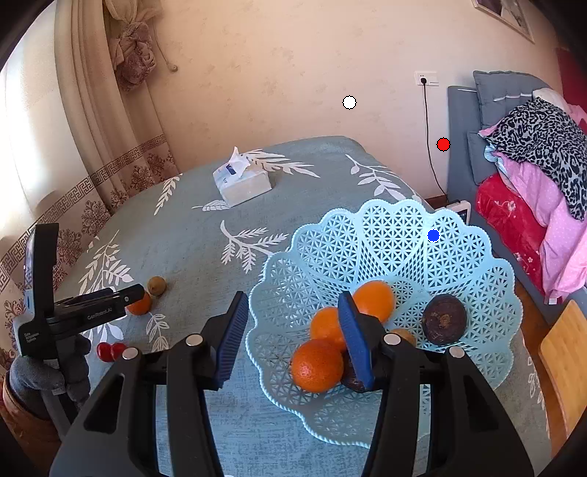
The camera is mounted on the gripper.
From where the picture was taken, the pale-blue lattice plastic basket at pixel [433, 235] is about 0.190 meters away.
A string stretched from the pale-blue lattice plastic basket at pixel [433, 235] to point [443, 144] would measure 1.423 meters.
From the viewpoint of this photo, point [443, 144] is 1.134 meters away.
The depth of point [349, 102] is 1.002 meters.
